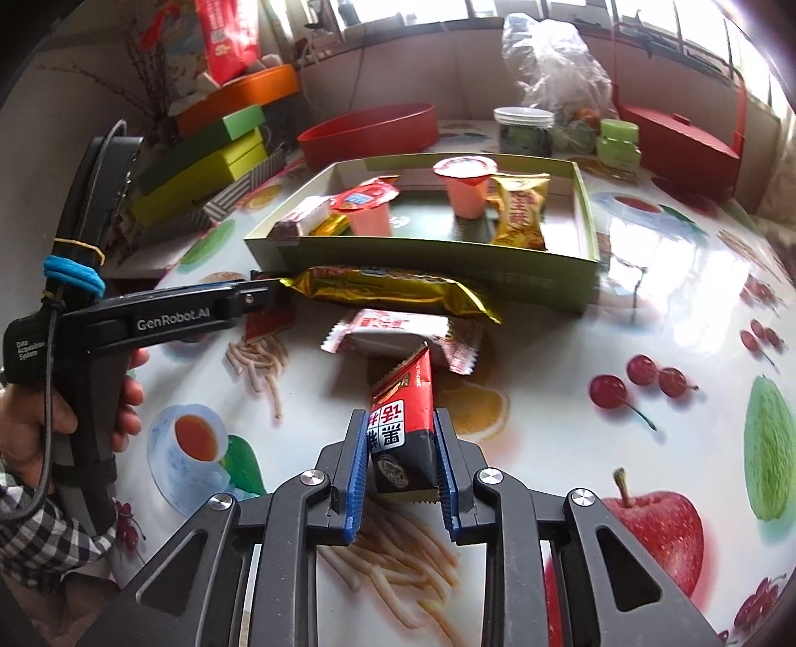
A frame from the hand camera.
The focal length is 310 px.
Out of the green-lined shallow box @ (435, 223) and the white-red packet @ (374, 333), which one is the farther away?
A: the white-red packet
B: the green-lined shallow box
B
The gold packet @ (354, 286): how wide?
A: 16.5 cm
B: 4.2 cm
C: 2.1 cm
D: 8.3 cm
C
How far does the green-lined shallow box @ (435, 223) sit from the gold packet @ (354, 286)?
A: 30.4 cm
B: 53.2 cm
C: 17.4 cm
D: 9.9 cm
D
